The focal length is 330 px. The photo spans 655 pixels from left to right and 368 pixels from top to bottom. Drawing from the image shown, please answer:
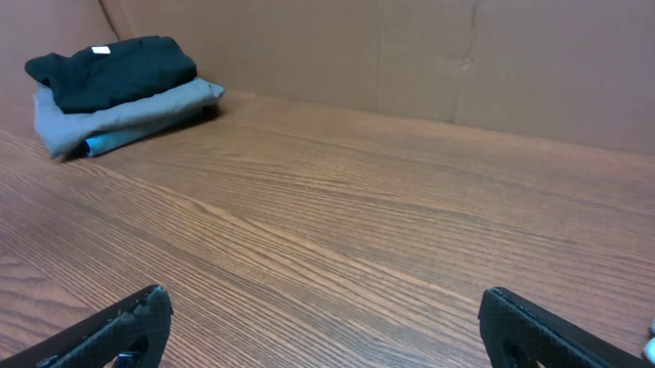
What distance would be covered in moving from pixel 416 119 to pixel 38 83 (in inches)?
26.97

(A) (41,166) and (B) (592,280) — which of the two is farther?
(A) (41,166)

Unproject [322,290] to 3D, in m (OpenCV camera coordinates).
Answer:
(-0.001, 0.099, 0.304)

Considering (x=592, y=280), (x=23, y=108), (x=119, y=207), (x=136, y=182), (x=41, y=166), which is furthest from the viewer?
(x=23, y=108)

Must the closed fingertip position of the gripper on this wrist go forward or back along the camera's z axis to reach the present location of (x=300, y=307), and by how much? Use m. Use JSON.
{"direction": "forward", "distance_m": 0.196}

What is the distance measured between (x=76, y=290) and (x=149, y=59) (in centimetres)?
46.4

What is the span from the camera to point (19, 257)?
0.354 metres

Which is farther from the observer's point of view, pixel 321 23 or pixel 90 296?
pixel 321 23

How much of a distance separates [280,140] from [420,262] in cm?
32.8

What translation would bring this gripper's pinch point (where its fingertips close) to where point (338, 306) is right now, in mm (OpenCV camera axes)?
(12, 73, 195)

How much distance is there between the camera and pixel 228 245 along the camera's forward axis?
1.172ft

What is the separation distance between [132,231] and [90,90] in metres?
0.332

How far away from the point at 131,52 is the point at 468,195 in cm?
65.7

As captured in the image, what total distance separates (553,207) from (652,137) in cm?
23.4

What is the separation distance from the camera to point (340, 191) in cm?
43.4

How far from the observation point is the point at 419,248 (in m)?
0.344

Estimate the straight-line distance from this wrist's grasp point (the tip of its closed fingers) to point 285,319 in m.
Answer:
0.206

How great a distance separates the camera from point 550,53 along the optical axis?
478 millimetres

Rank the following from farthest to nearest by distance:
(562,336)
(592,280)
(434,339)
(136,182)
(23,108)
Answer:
(23,108) > (136,182) > (592,280) > (434,339) > (562,336)

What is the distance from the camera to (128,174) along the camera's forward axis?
492mm

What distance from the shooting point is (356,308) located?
28.7 cm

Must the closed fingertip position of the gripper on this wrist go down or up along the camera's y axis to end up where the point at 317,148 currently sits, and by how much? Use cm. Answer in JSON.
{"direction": "up", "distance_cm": 8.9}

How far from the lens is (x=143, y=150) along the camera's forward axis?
0.550 m

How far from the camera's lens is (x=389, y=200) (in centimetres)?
41.3

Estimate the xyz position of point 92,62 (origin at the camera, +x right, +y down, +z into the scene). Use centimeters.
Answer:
(-42.4, -21.9, 60.1)

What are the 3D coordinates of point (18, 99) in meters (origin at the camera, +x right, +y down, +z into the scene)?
(-0.721, -0.196, 0.776)
